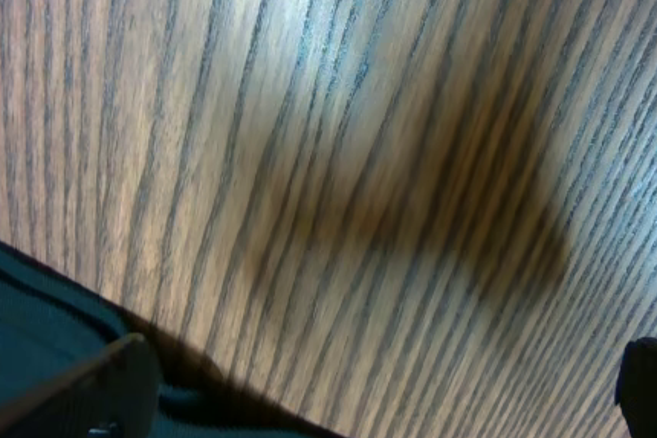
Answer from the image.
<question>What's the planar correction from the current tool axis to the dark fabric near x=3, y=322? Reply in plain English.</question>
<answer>The gripper should go 11.5 cm left and 2.9 cm down.</answer>
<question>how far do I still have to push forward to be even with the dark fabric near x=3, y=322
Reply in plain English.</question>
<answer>I'd say 4.3 cm.</answer>
